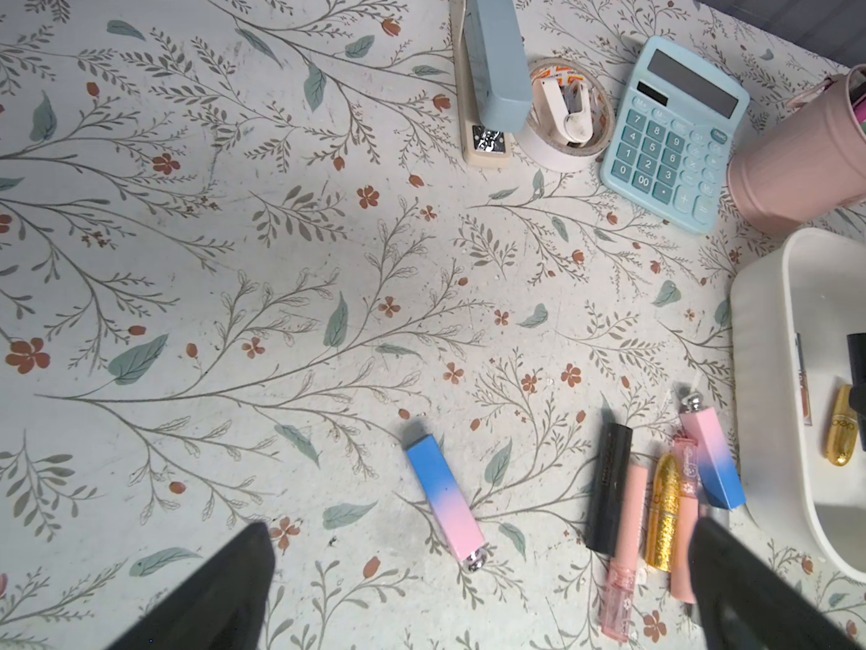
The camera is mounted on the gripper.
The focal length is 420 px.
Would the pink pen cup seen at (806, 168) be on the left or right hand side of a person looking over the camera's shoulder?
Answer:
right
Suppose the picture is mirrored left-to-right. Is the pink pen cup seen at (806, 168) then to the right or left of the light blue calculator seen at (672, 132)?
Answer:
left
